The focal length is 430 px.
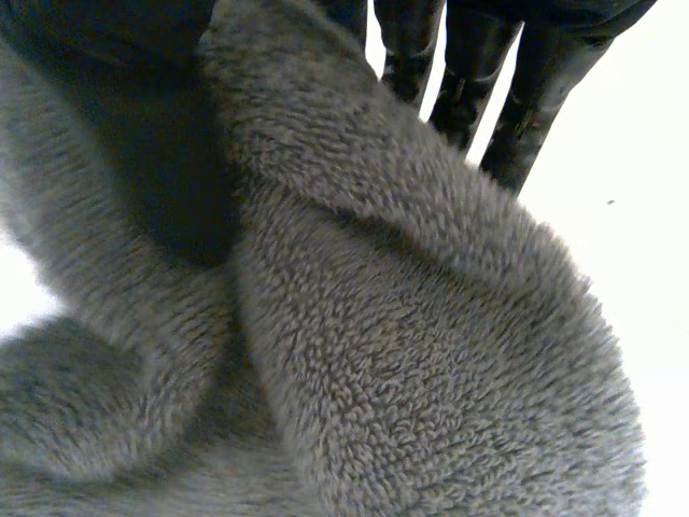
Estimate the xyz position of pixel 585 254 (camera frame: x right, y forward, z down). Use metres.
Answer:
(0.327, 0.564, 0.000)

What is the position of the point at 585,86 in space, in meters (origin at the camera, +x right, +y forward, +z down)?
(0.338, 0.582, -0.233)

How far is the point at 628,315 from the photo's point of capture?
1.561ft

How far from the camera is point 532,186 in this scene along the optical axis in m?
0.65

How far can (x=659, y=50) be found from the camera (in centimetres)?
50.5

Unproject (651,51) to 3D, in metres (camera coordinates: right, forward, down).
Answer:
(0.379, 0.512, -0.248)

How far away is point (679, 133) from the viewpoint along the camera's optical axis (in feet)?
1.57

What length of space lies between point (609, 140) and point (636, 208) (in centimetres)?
9.9

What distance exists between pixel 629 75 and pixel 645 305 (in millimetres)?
289

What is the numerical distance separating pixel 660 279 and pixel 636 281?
25 millimetres

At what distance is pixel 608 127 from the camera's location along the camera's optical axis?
55.0 centimetres

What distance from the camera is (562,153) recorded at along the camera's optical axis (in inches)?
23.85

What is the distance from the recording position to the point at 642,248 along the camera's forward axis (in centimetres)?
50.5

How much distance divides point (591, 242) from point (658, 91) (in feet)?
0.64

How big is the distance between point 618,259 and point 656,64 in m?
0.24

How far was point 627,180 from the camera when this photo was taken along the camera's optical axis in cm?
52.5

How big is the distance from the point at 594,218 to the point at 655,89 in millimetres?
164

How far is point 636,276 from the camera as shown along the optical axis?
19.94 inches
